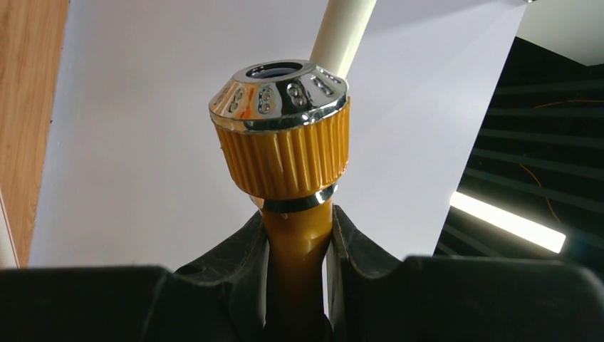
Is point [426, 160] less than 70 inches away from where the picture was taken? Yes.
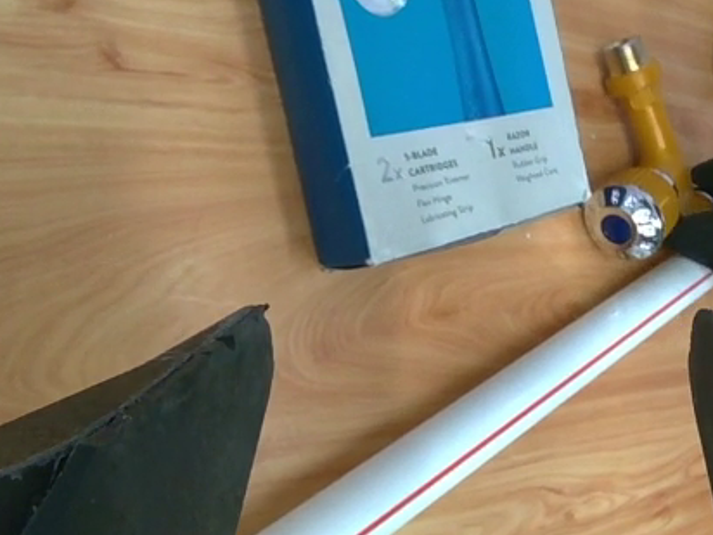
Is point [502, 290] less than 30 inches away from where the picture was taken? Yes.
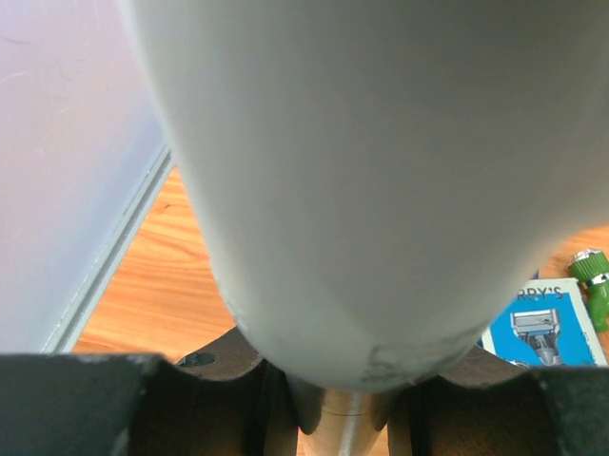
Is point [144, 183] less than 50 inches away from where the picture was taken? Yes.
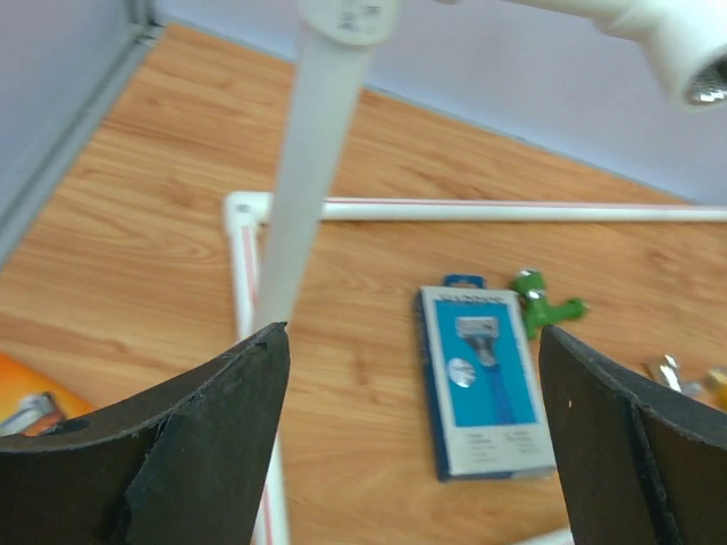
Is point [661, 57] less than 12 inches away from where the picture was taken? Yes.
